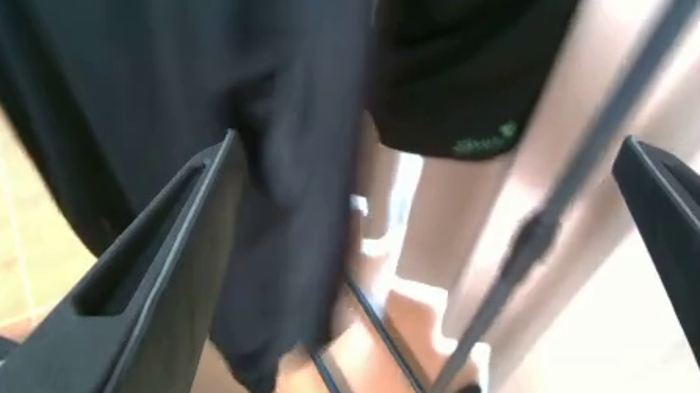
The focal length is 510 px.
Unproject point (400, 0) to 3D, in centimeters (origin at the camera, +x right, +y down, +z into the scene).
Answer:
(5.2, -19.9, 50.3)

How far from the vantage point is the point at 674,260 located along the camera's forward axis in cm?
11.3

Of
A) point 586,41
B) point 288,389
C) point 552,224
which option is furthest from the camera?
point 288,389

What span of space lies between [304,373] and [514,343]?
462 millimetres

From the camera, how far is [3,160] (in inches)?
51.85

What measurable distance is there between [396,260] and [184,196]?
3.920 ft

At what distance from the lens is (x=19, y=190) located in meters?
1.276

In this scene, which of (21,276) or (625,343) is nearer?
(625,343)

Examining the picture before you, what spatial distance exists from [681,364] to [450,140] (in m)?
0.411

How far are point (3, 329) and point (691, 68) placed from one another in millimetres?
1273

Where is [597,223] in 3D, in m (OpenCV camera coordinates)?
(0.322, 0.034, 0.630)

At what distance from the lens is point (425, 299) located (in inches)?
49.71

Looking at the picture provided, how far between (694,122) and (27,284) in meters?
1.258

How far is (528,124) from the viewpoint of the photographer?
65.0cm

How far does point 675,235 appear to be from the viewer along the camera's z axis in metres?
0.111

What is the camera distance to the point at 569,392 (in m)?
0.857

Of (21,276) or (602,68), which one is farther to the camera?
(21,276)

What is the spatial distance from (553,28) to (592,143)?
0.248m

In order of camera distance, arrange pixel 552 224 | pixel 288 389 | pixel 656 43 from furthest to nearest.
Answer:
pixel 288 389, pixel 552 224, pixel 656 43

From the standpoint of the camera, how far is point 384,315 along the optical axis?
1240 mm

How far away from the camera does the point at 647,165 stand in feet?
0.386

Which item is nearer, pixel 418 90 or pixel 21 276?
pixel 418 90

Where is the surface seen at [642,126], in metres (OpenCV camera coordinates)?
(0.318, -0.076, 0.517)
